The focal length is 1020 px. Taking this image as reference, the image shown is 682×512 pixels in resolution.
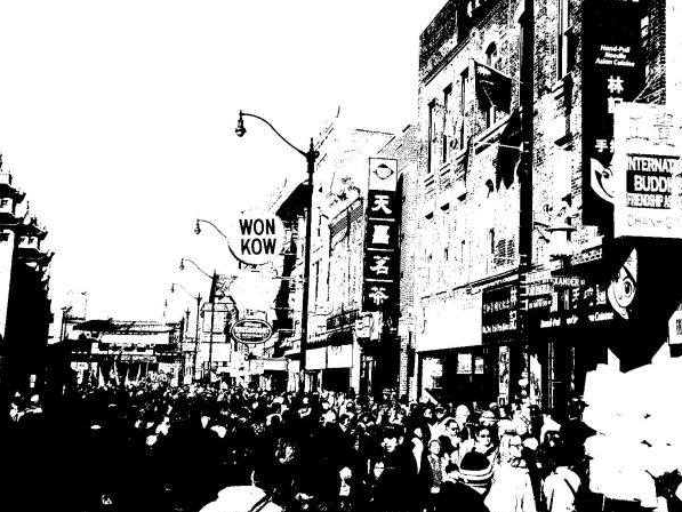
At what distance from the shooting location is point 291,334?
6519cm

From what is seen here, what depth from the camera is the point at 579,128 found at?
70.9ft

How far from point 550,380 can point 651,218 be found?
297 inches

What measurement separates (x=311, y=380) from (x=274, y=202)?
17.1 metres

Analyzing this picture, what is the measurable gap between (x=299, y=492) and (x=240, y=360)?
6880 centimetres

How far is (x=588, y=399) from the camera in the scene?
8824mm

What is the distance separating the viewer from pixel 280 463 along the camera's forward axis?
25.0 ft

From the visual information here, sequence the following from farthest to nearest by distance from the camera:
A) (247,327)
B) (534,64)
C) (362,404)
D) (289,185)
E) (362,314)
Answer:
1. (289,185)
2. (247,327)
3. (362,314)
4. (362,404)
5. (534,64)

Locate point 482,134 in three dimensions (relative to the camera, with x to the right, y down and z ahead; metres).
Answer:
(3.89, -3.34, 27.66)

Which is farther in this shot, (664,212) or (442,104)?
(442,104)

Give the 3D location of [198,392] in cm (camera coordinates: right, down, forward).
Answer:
(-592, 566, 4292)

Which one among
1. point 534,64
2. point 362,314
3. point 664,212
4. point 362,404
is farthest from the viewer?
point 362,314

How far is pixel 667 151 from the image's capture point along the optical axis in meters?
16.6

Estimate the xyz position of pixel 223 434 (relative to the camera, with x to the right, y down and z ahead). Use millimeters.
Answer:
(-1397, 2130, 12318)

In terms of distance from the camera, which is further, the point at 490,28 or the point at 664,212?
the point at 490,28

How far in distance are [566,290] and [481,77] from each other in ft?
25.5

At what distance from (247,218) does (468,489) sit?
45191 mm

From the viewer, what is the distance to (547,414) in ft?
66.9

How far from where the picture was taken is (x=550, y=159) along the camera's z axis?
23.3m

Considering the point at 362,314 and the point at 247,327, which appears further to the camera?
the point at 247,327

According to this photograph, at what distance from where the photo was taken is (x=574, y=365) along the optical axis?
72.0 feet

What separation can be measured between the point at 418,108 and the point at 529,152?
36.3ft

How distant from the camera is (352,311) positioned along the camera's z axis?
4335cm
